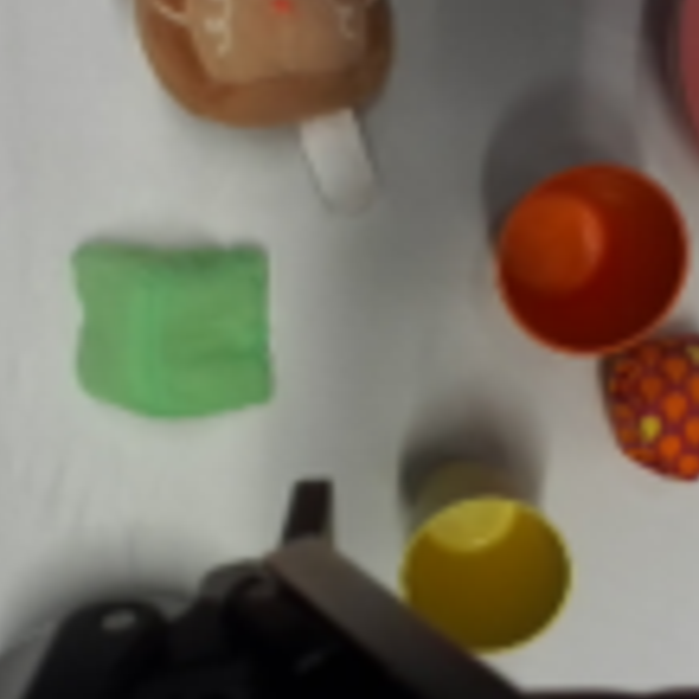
(1) Please tell me the depth of the green triangle at x=176, y=323 as seen from the camera. In centimetres, please.
Solution: 37
(2) What distance separates the surface at x=86, y=150 from the camera in centimetres?
Solution: 39
(3) The surface at x=452, y=529 closer than 20 centimeters to the lens? (Y/N)
Solution: N
(4) Estimate the camera's range to the surface at x=3, y=291. In centimetres, please.
Solution: 41
(5) Is it the case that the surface at x=644, y=657 lies farther from the camera than the surface at x=195, y=272? (Y/N)
Solution: Y
(6) Please report the distance between the lens and the surface at x=118, y=35. In centimetres, please.
Solution: 38
(7) distance from the green triangle at x=176, y=323 to the surface at x=644, y=657 in centimetres?
Solution: 33
